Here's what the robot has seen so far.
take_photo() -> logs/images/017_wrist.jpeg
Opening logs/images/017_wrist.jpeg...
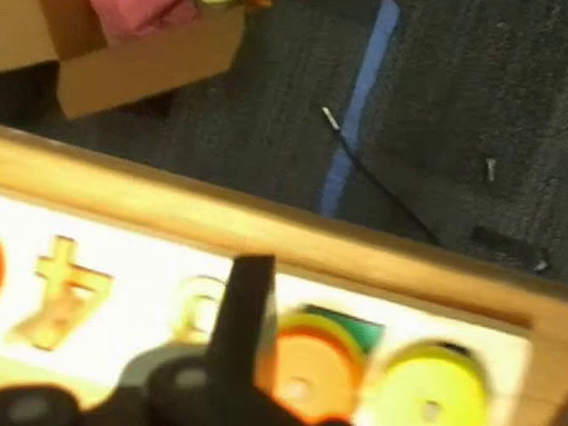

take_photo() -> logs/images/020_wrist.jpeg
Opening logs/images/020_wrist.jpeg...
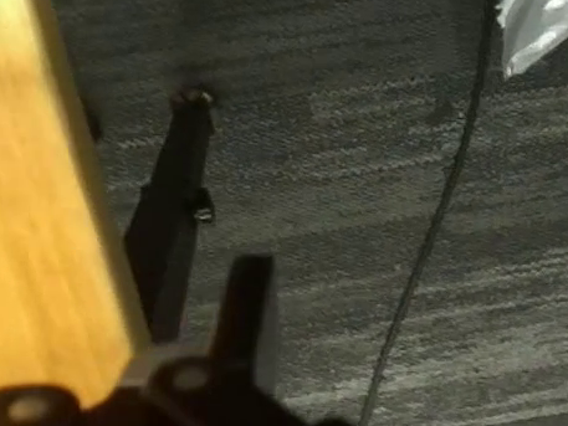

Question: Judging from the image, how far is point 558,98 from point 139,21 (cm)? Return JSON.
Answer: {"value_cm": 54}

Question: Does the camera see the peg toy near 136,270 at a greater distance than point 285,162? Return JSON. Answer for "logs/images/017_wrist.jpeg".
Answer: {"value": false}

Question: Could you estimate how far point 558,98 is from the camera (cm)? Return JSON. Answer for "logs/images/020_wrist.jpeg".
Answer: {"value_cm": 117}

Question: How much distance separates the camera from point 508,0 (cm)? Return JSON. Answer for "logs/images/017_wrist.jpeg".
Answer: {"value_cm": 113}

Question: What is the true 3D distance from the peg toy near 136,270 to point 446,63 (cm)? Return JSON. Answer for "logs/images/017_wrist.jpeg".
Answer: {"value_cm": 92}

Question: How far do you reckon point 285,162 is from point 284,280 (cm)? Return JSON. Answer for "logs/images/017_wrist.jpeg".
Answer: {"value_cm": 94}

